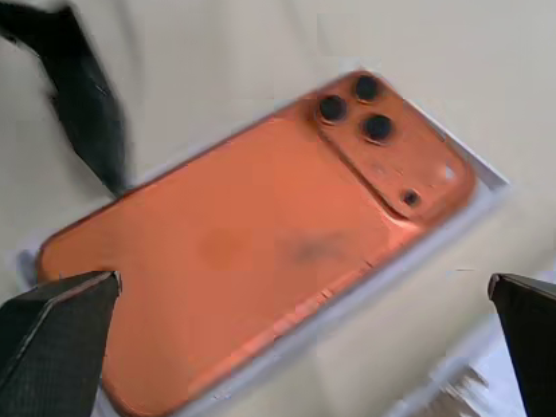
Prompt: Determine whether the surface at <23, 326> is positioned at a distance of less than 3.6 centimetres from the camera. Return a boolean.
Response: false

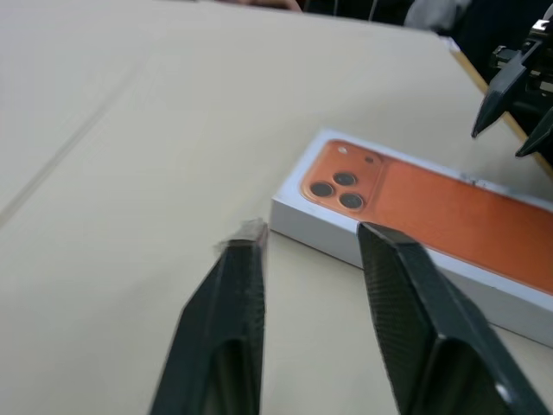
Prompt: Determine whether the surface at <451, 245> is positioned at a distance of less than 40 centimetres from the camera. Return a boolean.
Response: true

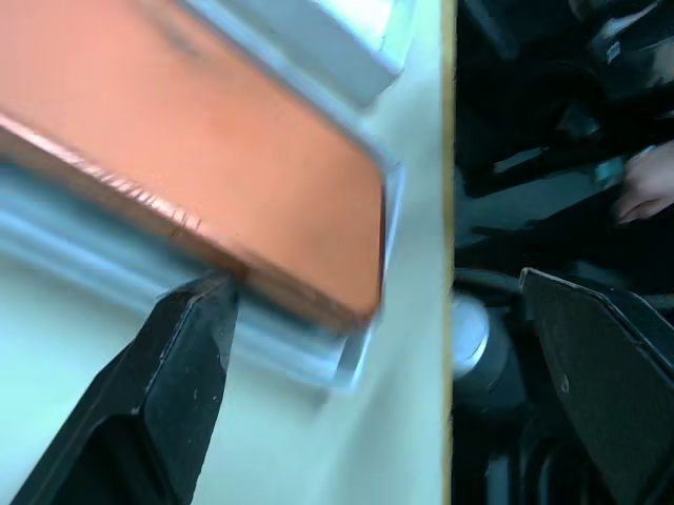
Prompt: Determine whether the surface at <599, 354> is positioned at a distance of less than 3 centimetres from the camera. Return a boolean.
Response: false

